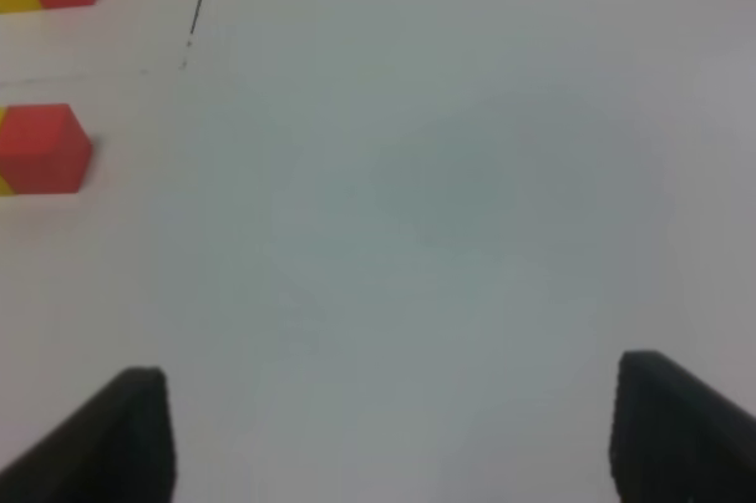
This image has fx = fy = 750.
What is the lateral distance, with direction, from the gripper tips to the red cube at (40, 148)? Report lengths in inches. Answer: About 7.4 in to the left.
how far ahead along the gripper direction is the red cube at (40, 148)
Report lengths in inches. Answer: 12.9 in along the approach axis.
